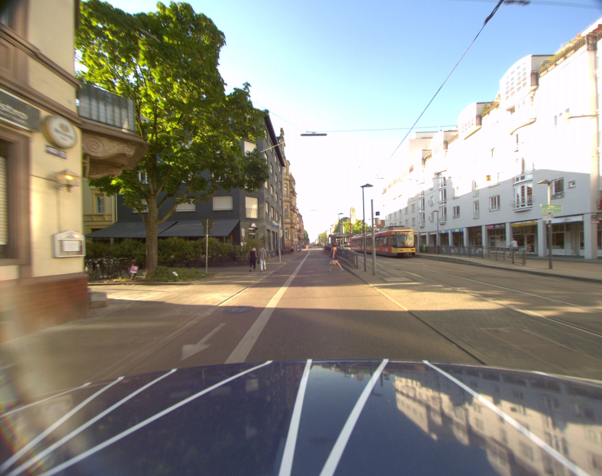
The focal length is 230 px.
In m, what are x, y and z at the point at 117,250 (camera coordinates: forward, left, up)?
(18.09, 14.16, -0.97)

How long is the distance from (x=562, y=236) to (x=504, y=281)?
19830mm

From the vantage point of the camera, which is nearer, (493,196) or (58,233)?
(58,233)

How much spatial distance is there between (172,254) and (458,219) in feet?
114

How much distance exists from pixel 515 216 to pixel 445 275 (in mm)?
18510

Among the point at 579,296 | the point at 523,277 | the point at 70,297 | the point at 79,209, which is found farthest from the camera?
the point at 523,277

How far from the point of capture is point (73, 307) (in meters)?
4.78

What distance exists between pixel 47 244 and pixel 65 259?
1.38ft

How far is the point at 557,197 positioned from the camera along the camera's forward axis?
59.3 feet

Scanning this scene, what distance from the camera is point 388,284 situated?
851cm

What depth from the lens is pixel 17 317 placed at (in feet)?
12.8

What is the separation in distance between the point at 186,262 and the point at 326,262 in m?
12.3

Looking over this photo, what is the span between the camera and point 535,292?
695 centimetres

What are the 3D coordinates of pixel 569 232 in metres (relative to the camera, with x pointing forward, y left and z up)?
(19.75, -24.71, 0.50)

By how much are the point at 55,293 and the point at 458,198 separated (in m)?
38.0

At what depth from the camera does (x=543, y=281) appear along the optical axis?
8.81 metres

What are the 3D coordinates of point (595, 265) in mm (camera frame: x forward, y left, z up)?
(13495, -18744, -1755)

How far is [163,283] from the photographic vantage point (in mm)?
9628

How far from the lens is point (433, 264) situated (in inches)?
645

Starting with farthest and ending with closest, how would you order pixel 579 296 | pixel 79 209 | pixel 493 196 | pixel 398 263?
pixel 493 196
pixel 398 263
pixel 579 296
pixel 79 209

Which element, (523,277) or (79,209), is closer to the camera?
(79,209)

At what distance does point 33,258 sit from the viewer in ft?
14.0
